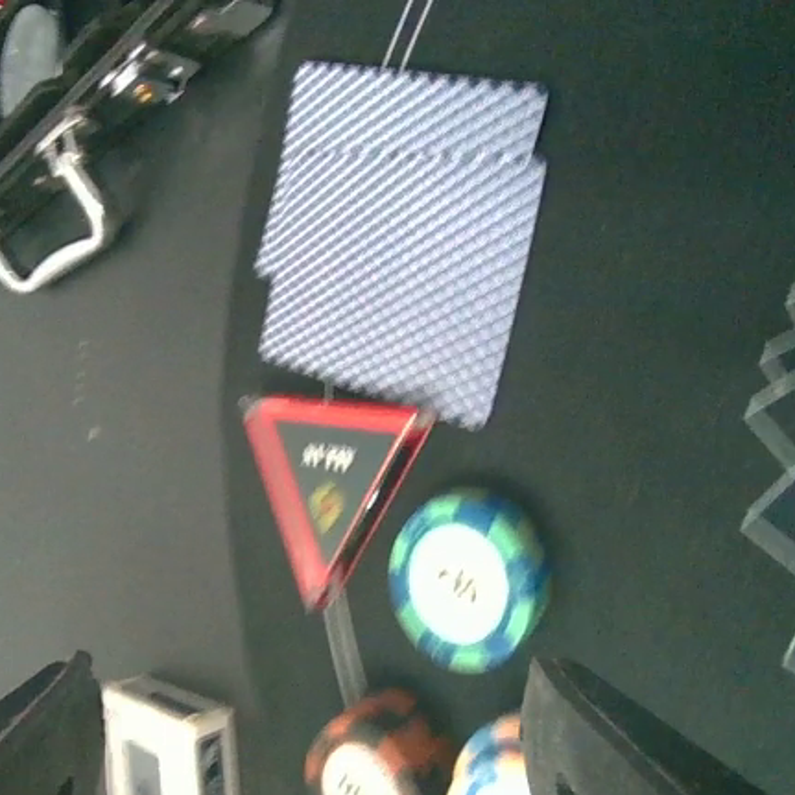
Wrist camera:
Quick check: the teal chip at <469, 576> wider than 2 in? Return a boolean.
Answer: False
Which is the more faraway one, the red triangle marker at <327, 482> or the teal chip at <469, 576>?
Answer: The red triangle marker
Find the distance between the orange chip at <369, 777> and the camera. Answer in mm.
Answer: 190 mm
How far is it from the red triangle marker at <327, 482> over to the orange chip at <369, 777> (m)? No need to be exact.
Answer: 0.08 m
